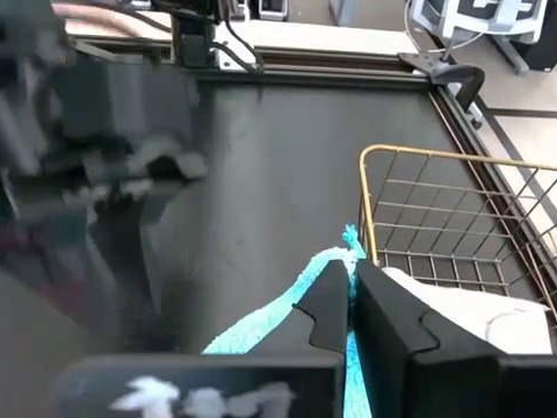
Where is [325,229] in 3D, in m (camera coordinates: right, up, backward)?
(0.051, -0.022, -0.400)

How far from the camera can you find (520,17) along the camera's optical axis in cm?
152.6

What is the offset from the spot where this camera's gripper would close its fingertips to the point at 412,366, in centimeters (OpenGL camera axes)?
(0.1, -0.5, 5.2)

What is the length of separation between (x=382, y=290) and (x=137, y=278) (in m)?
0.19

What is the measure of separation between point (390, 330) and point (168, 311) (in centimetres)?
29.3

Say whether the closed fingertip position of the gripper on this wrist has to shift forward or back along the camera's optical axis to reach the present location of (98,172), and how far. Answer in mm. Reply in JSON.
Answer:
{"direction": "forward", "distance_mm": 96}

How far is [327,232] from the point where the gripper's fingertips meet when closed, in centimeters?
29.2

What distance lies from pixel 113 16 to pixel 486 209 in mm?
597

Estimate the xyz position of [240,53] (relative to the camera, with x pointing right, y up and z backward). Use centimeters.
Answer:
(-5.2, 21.8, -53.7)

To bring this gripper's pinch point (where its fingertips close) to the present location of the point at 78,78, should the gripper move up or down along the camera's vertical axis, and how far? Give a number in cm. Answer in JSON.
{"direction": "up", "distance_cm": 8.2}

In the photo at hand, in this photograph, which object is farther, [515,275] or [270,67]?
[270,67]

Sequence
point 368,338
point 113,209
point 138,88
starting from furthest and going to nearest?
point 113,209, point 138,88, point 368,338

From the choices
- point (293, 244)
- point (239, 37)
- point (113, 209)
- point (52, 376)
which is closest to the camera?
point (113, 209)

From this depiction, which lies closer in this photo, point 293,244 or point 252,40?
point 293,244

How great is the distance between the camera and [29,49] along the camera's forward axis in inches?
7.80

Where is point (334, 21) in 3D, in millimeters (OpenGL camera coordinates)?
(358, 1182, -2350)

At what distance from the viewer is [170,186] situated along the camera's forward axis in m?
0.25

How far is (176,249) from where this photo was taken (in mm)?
366

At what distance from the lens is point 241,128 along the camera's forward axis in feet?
1.58

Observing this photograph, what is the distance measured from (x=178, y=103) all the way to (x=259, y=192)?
0.23 meters

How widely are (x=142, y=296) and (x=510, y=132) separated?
2225mm

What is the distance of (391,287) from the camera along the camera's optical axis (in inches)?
3.25

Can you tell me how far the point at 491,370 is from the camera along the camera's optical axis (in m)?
0.04

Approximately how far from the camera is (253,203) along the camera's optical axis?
1.347 feet

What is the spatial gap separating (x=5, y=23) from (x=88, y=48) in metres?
0.33

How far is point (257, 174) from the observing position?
0.44m

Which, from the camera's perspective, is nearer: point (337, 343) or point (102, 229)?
point (337, 343)
